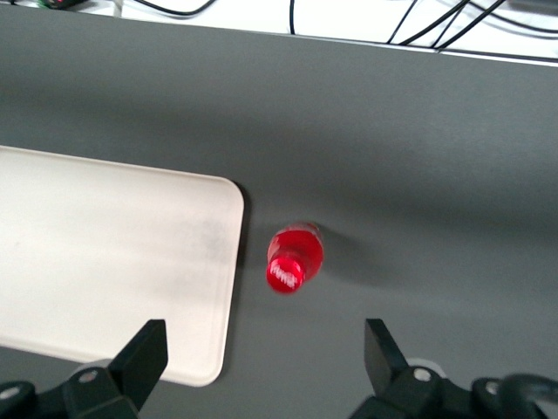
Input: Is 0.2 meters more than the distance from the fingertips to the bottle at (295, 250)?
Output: Yes
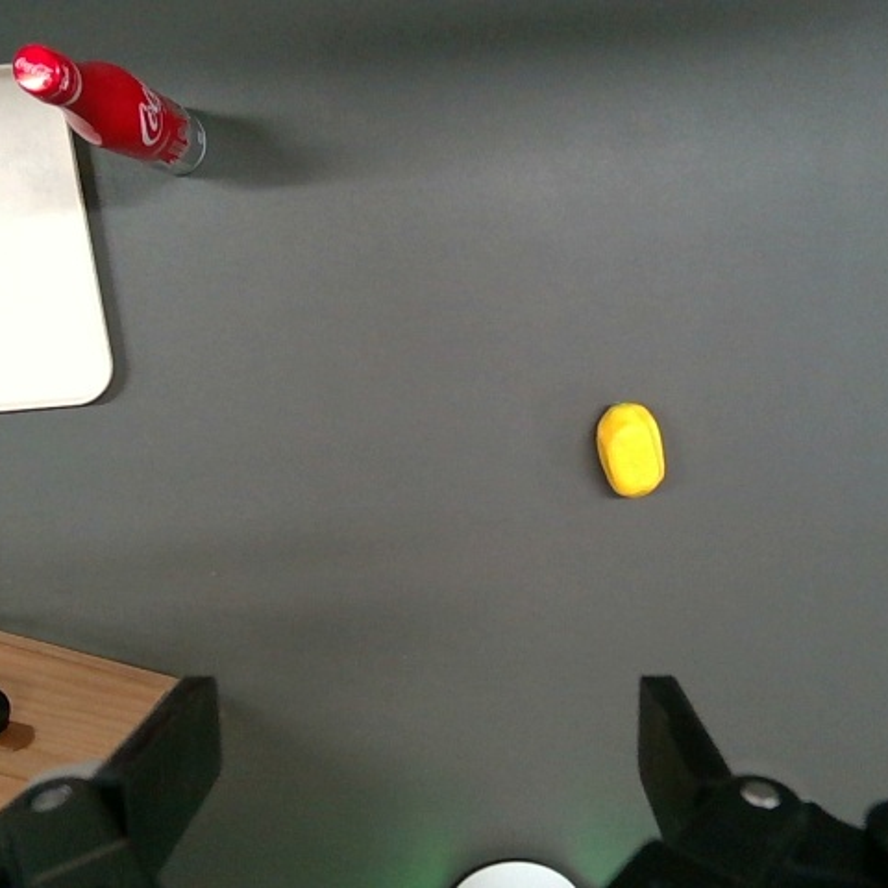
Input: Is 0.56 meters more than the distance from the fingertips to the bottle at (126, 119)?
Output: Yes
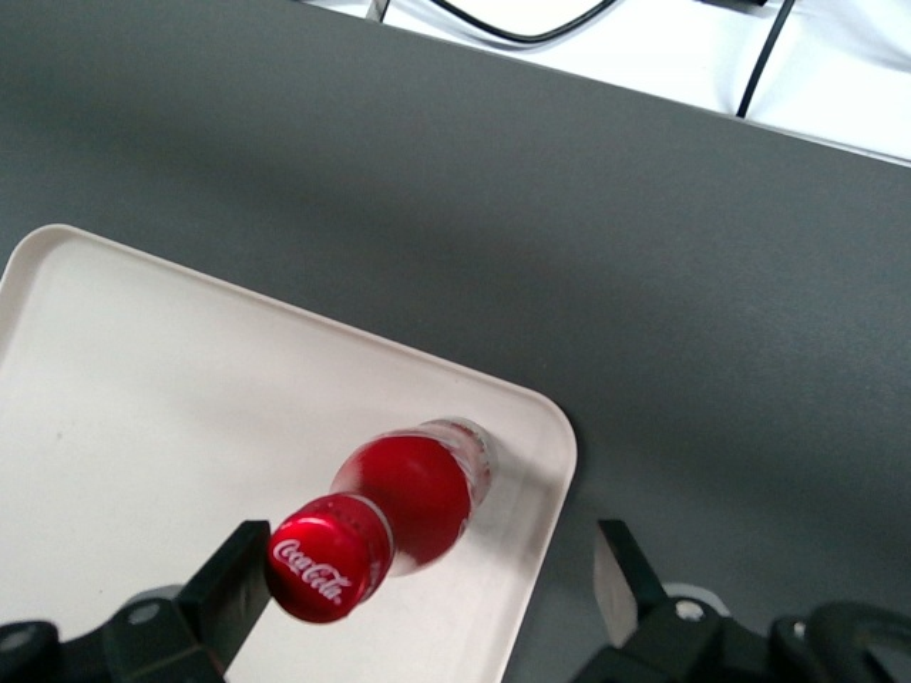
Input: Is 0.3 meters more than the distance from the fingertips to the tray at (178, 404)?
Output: Yes
